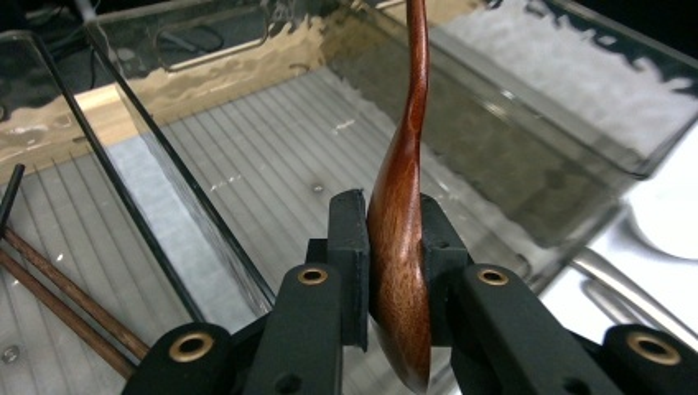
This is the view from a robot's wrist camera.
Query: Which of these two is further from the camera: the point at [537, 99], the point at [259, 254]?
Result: Of the point at [537, 99] and the point at [259, 254], the one with the larger depth is the point at [537, 99].
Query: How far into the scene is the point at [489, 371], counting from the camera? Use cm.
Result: Measured from the camera, the point at [489, 371] is 6.1 centimetres away.
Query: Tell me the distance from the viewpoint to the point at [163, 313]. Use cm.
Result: The distance between the lens and the point at [163, 313] is 18.3 centimetres.
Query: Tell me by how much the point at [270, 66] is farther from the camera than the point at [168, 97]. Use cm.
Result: Taking the point at [168, 97] as the reference, the point at [270, 66] is farther away by 4.2 centimetres.
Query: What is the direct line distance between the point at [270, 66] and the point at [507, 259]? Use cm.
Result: The point at [270, 66] and the point at [507, 259] sit about 23.9 centimetres from each other.
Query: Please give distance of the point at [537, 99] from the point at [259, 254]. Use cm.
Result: The point at [259, 254] lies at a distance from the point at [537, 99] of about 28.6 centimetres.
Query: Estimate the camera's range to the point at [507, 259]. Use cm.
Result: In camera coordinates, the point at [507, 259] has a depth of 22.3 centimetres.
